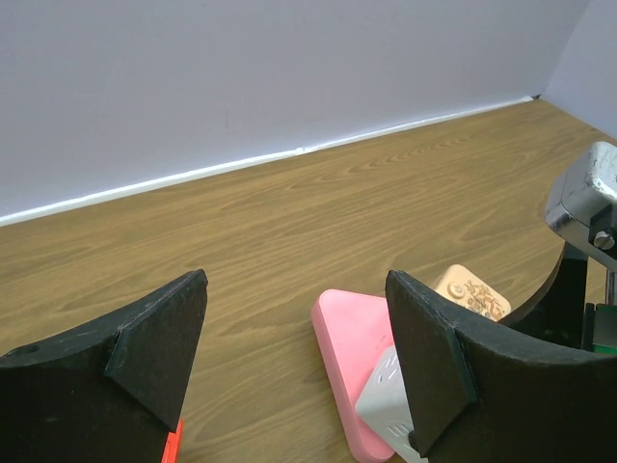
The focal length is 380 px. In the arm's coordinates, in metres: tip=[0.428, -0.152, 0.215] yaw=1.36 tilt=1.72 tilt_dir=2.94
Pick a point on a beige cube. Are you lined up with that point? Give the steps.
Beige cube: pixel (457, 285)
Where the gripper would land if lowered vertically: (290, 450)
Offset right in the image ≈ 0.122 m
Offset up in the image ≈ 0.084 m
Image right, in the arm's axes = (cos(yaw), sin(yaw)) = (cos(1.36), sin(1.36)) = (0.209, 0.978)
Image up, in the arm's axes = (-sin(yaw), cos(yaw)) = (-0.978, 0.209)
Move = offset right × image right + offset up × image up = 0.122 × (0.209, 0.978) + 0.084 × (-0.978, 0.209) = (-0.057, 0.137) m
Goal = tip + move = (0.428, -0.152) + (-0.057, 0.137) = (0.371, -0.015) m
Distance to move = √((-0.057)² + 0.137²) = 0.148 m
Lined up (within 0.02 m)? 0.148 ≥ 0.02, so no
